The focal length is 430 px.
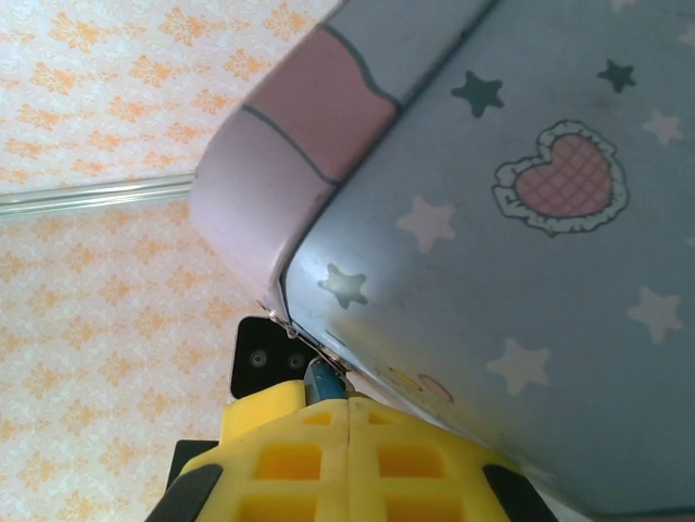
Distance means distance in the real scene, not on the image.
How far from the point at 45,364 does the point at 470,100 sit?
889mm

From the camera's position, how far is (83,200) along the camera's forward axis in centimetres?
80.2

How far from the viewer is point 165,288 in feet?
2.575

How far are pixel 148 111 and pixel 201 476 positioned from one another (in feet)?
2.299

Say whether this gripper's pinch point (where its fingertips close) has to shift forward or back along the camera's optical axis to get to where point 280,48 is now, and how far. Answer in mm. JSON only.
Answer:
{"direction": "forward", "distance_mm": 479}

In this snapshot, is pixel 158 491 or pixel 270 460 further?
pixel 158 491

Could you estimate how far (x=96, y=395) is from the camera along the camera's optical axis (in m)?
0.720

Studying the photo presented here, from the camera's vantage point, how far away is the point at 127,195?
0.812m

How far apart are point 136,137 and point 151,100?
0.099 meters

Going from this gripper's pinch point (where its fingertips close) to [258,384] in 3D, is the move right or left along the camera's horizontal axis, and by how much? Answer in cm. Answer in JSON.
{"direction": "left", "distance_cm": 4.3}

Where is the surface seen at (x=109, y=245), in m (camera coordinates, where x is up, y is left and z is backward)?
(0.023, 0.461, -0.800)

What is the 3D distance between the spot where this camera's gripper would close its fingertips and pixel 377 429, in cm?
1.9

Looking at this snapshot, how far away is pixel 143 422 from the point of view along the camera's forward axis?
713 millimetres

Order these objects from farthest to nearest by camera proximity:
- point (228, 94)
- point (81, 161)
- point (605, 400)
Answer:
1. point (81, 161)
2. point (228, 94)
3. point (605, 400)

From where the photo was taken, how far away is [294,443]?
71 mm

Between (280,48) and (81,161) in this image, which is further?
(81,161)

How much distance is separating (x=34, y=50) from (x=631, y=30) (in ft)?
2.155

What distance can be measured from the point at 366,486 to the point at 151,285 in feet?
2.679

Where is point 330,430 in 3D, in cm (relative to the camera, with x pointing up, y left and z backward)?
(-3.0, 0.4, -7.5)

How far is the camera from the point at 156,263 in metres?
0.798

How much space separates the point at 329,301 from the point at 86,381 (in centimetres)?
83.0

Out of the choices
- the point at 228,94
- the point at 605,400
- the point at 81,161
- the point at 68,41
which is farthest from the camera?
the point at 81,161

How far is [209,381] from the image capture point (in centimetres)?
74.2

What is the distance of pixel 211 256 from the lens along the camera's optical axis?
0.811 m

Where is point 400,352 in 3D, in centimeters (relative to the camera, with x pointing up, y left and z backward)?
(-1.4, -0.7, -6.3)

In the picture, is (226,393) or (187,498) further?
(226,393)

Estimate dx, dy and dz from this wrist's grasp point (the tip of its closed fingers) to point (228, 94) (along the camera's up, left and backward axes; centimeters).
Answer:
(28.2, 18.7, -54.6)
